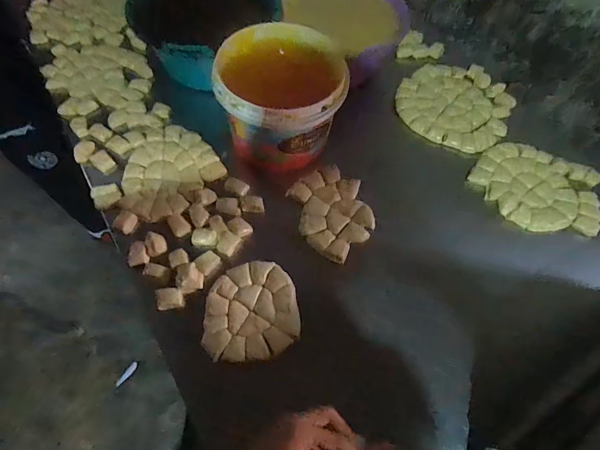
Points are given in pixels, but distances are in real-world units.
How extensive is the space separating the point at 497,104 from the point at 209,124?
2.066ft

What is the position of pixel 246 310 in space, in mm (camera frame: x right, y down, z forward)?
(-83, 132, 566)

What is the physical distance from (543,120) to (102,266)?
1.742 m

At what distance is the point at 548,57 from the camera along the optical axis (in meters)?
1.020

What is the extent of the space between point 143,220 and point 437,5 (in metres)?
1.117

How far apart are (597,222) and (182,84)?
0.840m

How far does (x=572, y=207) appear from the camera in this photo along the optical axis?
26.96 inches

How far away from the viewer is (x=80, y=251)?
5.285 feet

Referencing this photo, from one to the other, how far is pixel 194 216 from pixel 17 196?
4.740 ft

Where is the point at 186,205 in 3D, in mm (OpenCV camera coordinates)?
(-202, -35, 652)

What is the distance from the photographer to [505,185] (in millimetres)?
701

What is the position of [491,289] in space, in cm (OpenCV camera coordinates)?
(34.5, 11.6, 66.0)

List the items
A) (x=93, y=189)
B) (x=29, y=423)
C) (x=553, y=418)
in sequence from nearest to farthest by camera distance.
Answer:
(x=553, y=418)
(x=93, y=189)
(x=29, y=423)

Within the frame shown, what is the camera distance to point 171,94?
760 millimetres

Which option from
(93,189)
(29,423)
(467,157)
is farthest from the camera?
(29,423)

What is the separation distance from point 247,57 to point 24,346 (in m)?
1.488

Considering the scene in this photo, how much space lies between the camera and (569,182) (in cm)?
71.2

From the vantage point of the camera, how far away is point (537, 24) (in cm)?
101.6

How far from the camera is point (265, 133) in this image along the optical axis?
60.9 cm

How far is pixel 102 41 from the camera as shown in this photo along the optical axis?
0.844 meters

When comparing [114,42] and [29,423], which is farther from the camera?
[29,423]

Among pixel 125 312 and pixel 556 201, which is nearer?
pixel 556 201

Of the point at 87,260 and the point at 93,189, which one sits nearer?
the point at 93,189
